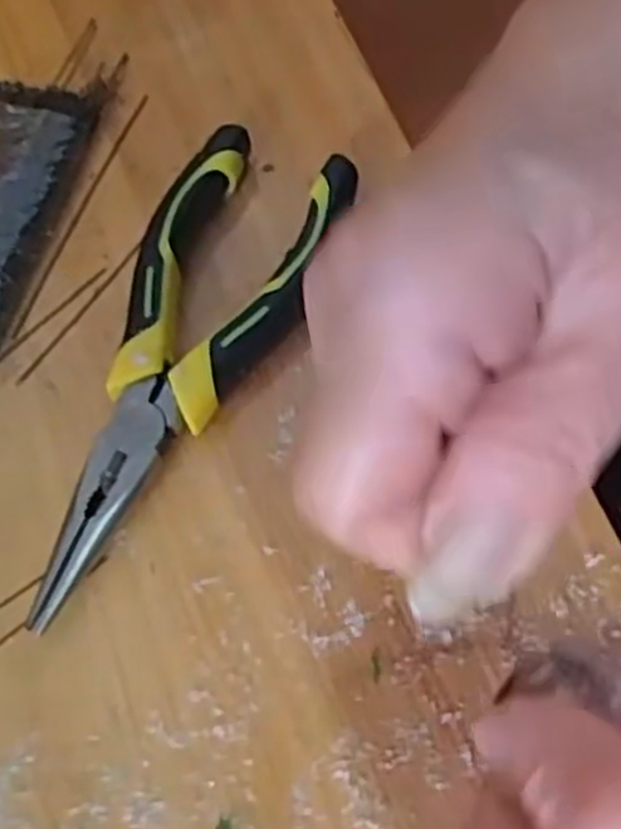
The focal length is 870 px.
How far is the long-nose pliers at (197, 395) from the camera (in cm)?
25.2
